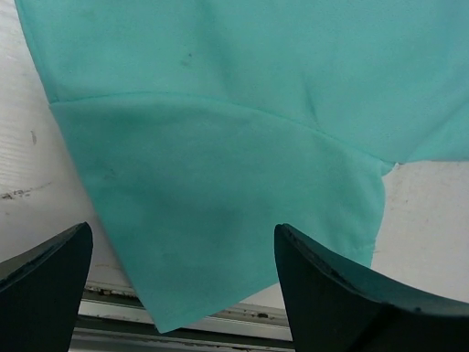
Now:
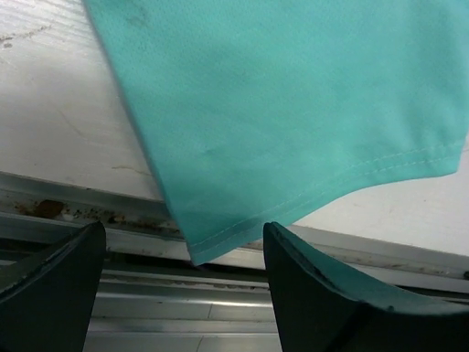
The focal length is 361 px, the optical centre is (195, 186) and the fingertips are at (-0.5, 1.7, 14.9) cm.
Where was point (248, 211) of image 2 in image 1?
[199, 295]
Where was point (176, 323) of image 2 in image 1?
out of view
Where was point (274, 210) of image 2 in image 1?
[220, 294]
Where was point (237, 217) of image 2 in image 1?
[190, 299]
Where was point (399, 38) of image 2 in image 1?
[310, 172]
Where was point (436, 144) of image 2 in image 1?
[349, 247]
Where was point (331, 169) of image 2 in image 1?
[266, 263]
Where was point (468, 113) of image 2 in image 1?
[373, 224]
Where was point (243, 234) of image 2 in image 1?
[199, 311]
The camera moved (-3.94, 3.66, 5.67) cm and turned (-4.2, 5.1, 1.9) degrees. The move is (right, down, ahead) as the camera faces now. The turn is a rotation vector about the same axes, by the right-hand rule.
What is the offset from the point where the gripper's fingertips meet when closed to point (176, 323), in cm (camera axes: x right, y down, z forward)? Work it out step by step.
In image 1: out of view, so can't triangulate
Estimated depth ≈ 16.1 cm
Right of the camera = (x − centre x) × depth ÷ focal length = (176 − 195) × 16.1 ÷ 361 = -0.8 cm
Down from the camera = (y − centre y) × depth ÷ focal length = (323 − 186) × 16.1 ÷ 361 = 6.1 cm
From the fingertips = (right, down, depth) − fingertips = (-0.8, 6.1, 16.1) − (-0.5, 1.7, 14.9) = (-0.3, 4.4, 1.2) cm
Would closing now pinch that exact spot? no
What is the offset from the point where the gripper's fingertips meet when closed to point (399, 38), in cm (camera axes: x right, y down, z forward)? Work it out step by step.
In image 1: (310, 172)
Lens distortion: small
Without the rotation = (310, 172) rotated by (4.2, -5.1, -1.9) degrees = (275, 143)
Shift in x = 275 − 399 = -124 px
Pixels from centre = 275 − 195 = 80 px
Depth = (focal length × move right − pixels from centre × move ahead) ÷ shift = (361 × (-3.94) − 80 × 5.67) ÷ (-124) = (-1422.34 − 453.6) ÷ (-124) = -1875.94 ÷ (-124) = 15.1 cm
Right of the camera ≈ 8.7 cm
Down from the camera ≈ -6.3 cm
From the fingertips = (right, down, depth) − fingertips = (8.7, -6.3, 15.1) − (-0.5, 1.7, 14.9) = (9.2, -8.0, 0.2) cm
Would closing now pinch that exact spot? no
